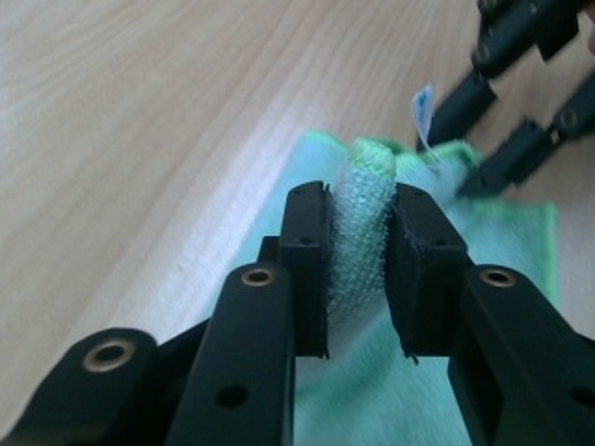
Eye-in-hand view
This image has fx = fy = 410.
Question: What distance is point <315, 257> from the camera at?
Answer: 81 mm

Question: What distance is point <129, 17> from the camera at?
Answer: 239 mm

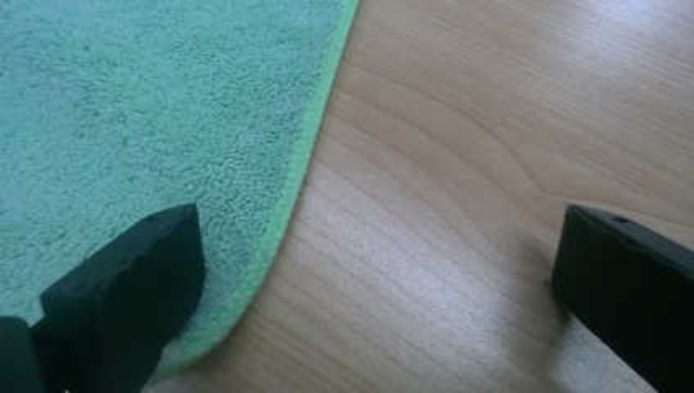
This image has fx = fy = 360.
Question: What distance is point <41, 100> from the camera at?
Answer: 105 mm

Question: What distance is point <675, 249> from the camera at?
Answer: 62 mm

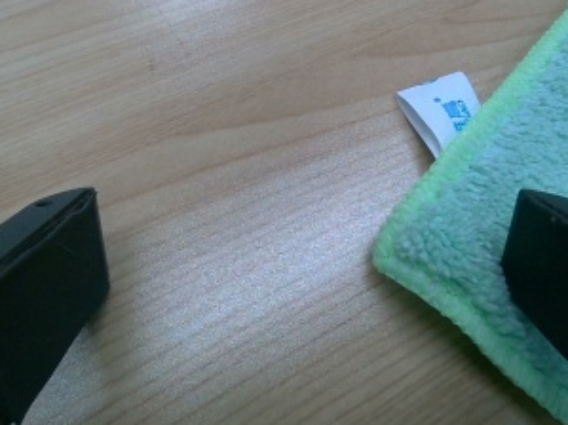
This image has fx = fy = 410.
Question: What distance is point <515, 97> from the camera at?
Answer: 105 mm

Question: What distance is point <261, 42> from the camera at?
Answer: 126 mm

